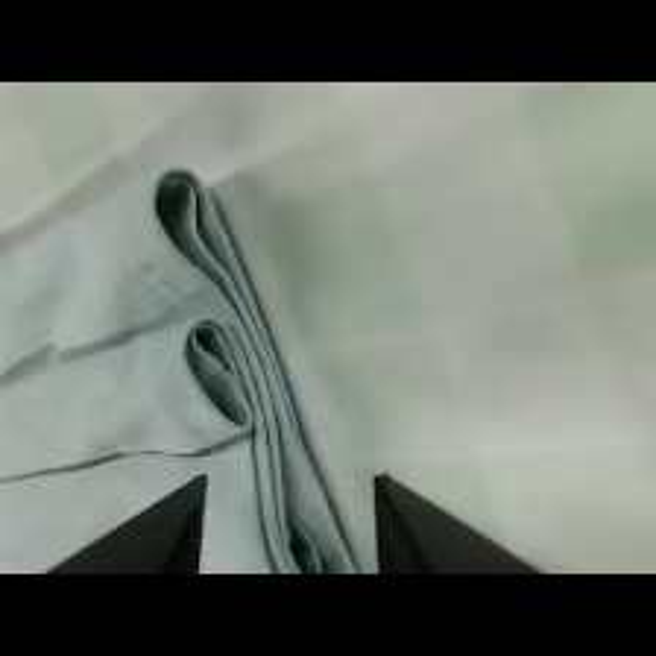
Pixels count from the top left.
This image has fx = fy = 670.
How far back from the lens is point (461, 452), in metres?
Estimated at 0.186 m.
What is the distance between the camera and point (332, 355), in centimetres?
The depth is 19.9 cm.
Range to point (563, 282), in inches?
It's roughly 5.9 in from the lens.
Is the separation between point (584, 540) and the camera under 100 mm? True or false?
false
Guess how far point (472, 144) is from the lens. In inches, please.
5.9 in from the camera.
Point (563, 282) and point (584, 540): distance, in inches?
About 2.8 in apart.
